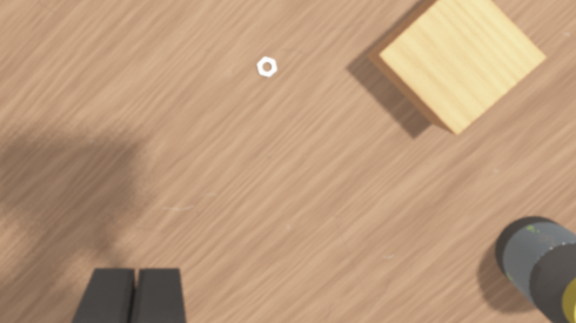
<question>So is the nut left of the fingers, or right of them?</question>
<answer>right</answer>
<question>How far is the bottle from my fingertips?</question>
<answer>About 26.6 cm straight-line.</answer>
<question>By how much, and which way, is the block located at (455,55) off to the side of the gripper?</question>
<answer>Looks like 13.5 cm right.</answer>
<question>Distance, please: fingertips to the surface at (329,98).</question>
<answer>The surface at (329,98) is 28.1 cm away.</answer>
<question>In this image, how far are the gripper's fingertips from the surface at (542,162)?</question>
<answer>Looks like 32.3 cm.</answer>
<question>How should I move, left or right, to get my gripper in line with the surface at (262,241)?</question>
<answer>right</answer>
